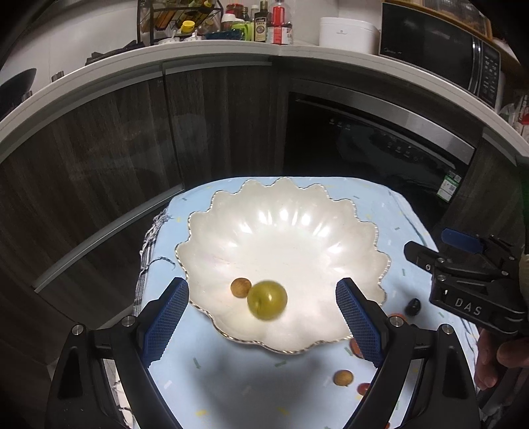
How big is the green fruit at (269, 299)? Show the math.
True span ≈ 4.7 cm
Edges: (248, 306), (286, 294)
Span in the image = sqrt((286 - 248)^2 + (306 - 294)^2) = 40 px
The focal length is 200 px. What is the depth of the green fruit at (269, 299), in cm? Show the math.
Depth = focal length * true span / span in the image = 200 * 4.7 / 40 = 23.5 cm
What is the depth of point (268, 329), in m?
0.223
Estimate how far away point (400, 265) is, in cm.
29.8
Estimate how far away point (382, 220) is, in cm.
37.7
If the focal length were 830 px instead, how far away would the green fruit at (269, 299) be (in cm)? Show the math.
Depth = focal length * true span / span in the image = 830 * 4.7 / 40 = 97.5 cm
